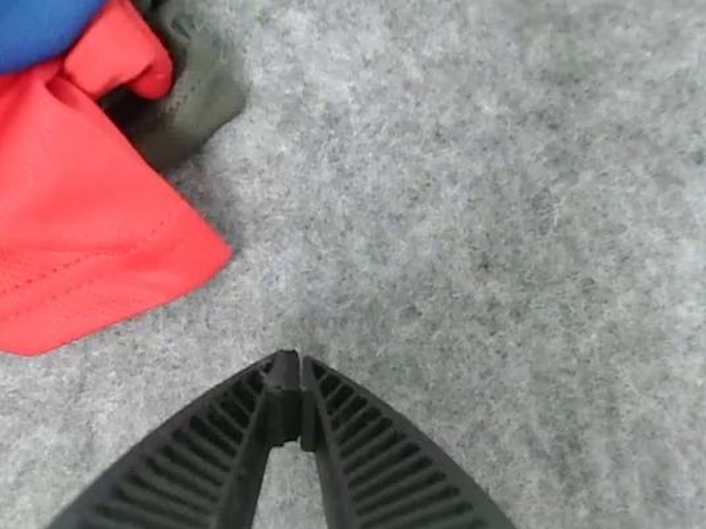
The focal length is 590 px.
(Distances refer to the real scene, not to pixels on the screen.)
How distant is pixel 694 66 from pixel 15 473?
186 millimetres

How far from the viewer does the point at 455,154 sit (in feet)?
0.466

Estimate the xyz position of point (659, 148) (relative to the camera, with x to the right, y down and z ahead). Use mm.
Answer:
(72, -27, 142)

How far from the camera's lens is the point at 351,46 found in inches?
5.72

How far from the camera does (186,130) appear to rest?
0.445ft

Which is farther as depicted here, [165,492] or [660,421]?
[660,421]

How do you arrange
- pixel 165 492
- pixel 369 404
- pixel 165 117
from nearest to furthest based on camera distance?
pixel 165 492 → pixel 369 404 → pixel 165 117

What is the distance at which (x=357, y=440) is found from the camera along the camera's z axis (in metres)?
0.100

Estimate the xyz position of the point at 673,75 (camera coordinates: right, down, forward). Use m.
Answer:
(0.076, -0.045, 0.144)

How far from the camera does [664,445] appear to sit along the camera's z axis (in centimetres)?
13.4

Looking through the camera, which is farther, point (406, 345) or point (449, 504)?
point (406, 345)

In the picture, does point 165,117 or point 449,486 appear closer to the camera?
point 449,486

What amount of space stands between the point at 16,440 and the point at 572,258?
13.5cm

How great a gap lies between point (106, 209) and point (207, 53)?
45 mm

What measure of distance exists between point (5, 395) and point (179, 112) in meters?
0.077

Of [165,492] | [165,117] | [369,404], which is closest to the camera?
[165,492]

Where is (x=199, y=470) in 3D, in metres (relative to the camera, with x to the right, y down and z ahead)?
(-0.023, 0.031, 0.089)

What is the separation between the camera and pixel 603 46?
0.145 m

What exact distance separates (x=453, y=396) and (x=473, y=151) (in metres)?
0.058

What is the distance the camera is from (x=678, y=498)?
0.132 metres

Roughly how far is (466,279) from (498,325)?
0.013 metres

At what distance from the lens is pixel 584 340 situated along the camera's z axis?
0.448ft

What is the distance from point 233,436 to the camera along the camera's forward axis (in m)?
0.102
